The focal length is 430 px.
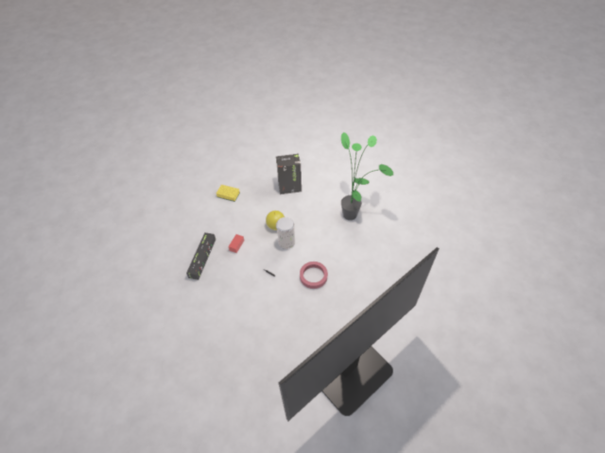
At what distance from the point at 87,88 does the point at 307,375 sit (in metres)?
2.09

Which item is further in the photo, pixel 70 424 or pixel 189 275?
pixel 189 275

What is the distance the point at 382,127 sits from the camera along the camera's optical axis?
2.06 metres

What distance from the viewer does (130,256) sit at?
163.8 cm

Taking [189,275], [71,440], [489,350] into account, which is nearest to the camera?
[71,440]

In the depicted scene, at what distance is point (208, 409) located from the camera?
50.88 inches

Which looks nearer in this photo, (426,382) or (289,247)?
(426,382)

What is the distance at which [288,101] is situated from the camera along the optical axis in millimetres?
2199

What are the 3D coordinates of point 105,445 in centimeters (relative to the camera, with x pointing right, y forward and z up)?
(-57.3, 123.7, -63.9)

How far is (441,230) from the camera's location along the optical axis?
1677mm

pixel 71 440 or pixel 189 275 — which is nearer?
pixel 71 440

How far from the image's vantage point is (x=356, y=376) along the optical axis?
1.33 m

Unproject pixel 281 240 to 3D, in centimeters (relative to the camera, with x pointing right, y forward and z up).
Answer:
(-8.0, 159.7, -5.1)

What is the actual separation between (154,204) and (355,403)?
1.13m

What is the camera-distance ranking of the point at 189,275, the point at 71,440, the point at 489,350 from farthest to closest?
1. the point at 189,275
2. the point at 489,350
3. the point at 71,440

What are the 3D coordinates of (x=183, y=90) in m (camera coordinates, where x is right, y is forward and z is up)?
(-0.635, 2.280, 0.732)

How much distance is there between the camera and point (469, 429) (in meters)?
1.24

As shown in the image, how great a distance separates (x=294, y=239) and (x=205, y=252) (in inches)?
13.27

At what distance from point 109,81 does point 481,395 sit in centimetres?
232.8

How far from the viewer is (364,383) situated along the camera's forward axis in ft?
4.32

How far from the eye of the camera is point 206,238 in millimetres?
1634

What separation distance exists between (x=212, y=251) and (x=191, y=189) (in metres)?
0.35

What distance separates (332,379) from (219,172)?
108.4cm
